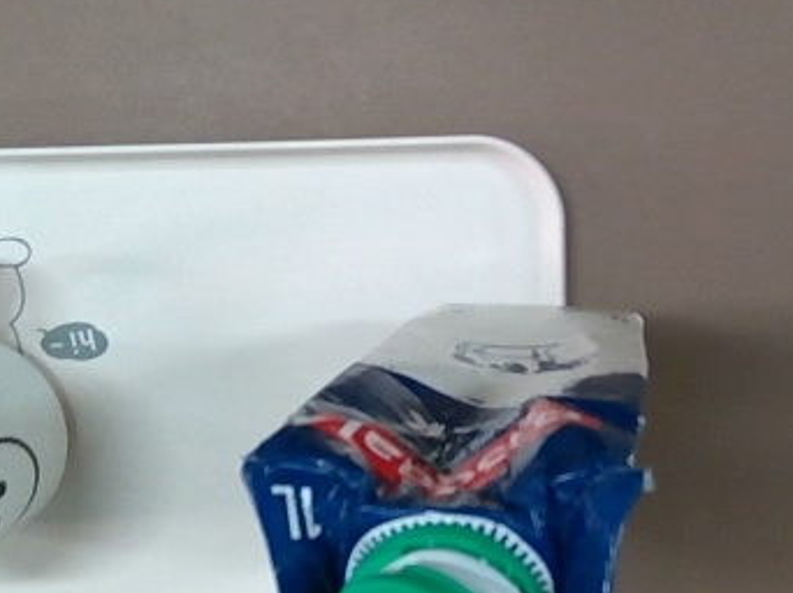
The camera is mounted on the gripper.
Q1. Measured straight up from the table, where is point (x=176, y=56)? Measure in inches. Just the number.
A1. 0.0

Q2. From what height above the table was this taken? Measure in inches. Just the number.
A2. 14.4

